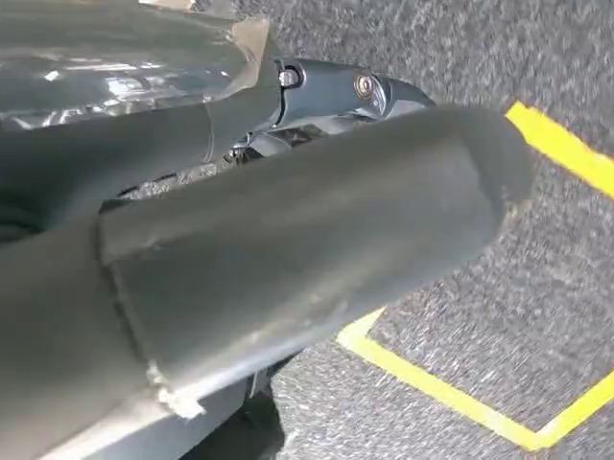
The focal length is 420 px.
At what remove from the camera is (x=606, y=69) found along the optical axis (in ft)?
1.43

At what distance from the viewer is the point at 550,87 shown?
0.46m

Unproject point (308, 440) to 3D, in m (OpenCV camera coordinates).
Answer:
(0.004, 0.419, 0.825)

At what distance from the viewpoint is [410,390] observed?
0.71 meters

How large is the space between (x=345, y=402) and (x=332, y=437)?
0.350 ft

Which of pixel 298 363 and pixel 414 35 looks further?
pixel 298 363

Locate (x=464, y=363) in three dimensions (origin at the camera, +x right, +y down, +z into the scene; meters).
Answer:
(0.258, 0.218, 0.656)

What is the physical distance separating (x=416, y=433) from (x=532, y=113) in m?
0.59

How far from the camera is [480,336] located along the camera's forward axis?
0.63 m

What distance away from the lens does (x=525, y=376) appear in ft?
2.10

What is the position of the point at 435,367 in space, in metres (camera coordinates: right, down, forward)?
(0.214, 0.229, 0.674)

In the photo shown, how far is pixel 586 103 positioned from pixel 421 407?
54.7 cm

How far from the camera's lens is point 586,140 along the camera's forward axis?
1.546ft

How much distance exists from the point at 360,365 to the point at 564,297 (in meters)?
0.34

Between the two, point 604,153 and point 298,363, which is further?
point 298,363

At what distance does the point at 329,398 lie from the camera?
0.76 m

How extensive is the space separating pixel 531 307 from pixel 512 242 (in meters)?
0.11

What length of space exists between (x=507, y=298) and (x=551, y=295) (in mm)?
61

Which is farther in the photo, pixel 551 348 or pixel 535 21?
pixel 551 348

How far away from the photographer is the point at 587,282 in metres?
0.55

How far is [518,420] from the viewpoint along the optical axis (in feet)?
2.23
